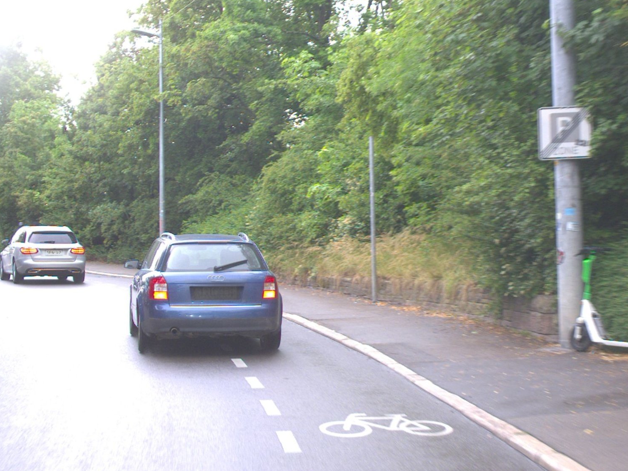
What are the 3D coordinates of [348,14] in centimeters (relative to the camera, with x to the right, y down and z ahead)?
(105, -671, 4411)

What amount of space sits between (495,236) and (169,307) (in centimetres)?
632

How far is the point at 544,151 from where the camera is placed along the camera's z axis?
17.4m

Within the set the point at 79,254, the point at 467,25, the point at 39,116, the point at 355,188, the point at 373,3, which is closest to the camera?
the point at 467,25

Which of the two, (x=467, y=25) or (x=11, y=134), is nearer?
(x=467, y=25)

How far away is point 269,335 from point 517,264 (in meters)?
3.82

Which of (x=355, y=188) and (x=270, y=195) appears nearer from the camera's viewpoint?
(x=355, y=188)

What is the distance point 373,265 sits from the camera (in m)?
28.1

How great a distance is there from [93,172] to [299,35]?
19.8 m

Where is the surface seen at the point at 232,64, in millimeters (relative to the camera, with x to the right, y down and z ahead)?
(-2357, -4908, 41995)

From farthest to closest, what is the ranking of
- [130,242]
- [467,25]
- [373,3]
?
1. [130,242]
2. [373,3]
3. [467,25]

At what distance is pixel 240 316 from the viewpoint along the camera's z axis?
53.6ft

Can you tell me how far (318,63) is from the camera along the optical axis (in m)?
41.1

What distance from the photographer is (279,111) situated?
4119 centimetres

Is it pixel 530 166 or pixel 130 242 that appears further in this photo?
pixel 130 242

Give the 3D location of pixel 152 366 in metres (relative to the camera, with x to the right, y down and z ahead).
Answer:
(-1.78, 1.43, 15.98)

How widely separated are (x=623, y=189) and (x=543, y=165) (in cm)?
103

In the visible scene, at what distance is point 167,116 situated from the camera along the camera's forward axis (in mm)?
47418

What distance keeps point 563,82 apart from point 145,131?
1292 inches

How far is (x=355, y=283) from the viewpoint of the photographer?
29.3 meters

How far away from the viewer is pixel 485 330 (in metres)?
19.1

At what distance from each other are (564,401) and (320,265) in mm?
20299

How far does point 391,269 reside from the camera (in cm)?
2680
